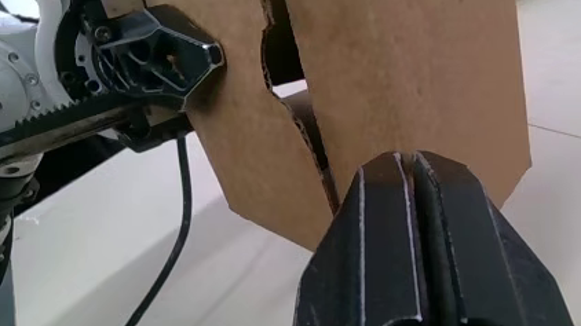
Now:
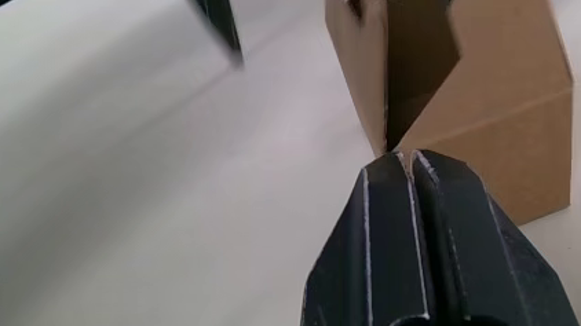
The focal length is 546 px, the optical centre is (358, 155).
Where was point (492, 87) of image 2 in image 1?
hidden
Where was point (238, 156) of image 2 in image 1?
out of view
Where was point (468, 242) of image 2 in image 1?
on the gripper
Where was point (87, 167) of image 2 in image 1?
out of view
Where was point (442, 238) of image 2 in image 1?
on the gripper
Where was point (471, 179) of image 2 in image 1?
on the gripper
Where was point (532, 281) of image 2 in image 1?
on the gripper
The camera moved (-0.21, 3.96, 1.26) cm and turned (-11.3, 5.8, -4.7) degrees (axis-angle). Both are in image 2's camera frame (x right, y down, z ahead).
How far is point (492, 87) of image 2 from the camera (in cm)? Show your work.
Same point in image 1: hidden, so can't triangulate
Depth ≈ 16.4 cm
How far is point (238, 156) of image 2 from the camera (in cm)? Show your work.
Same point in image 1: out of view, so can't triangulate
Depth ≈ 31.6 cm
